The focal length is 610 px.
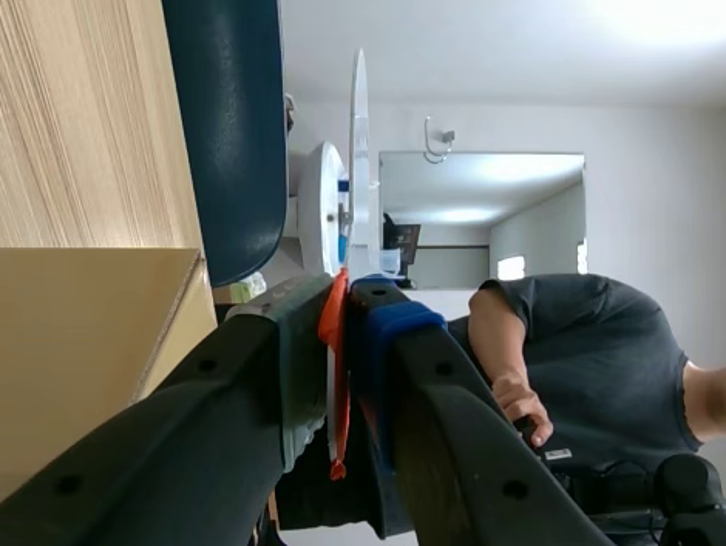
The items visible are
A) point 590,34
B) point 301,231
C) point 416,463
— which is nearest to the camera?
point 416,463

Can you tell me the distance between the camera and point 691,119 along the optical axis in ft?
8.69

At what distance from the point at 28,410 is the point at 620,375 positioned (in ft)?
3.41

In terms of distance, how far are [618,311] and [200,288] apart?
997 millimetres

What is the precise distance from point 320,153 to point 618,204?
135.3 centimetres

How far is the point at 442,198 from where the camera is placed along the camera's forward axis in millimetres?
3225

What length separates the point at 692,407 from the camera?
104.8 centimetres

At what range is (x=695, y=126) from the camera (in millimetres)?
2646

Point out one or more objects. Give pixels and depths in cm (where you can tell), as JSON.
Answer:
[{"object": "disc", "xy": [359, 147]}, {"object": "person", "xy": [593, 364], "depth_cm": 104.3}]

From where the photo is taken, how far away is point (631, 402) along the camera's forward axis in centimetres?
103.7

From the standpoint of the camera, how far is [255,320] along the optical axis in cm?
10.2

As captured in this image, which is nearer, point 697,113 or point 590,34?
point 590,34

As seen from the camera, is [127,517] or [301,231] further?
[301,231]

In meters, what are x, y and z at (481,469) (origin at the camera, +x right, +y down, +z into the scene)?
(0.013, 0.022, 0.068)

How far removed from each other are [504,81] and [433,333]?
257.2 cm

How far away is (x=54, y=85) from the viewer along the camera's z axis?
0.32 m

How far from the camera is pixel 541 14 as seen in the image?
1.96 m

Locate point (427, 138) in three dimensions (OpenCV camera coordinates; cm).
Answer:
(29.4, -61.2, 275.4)
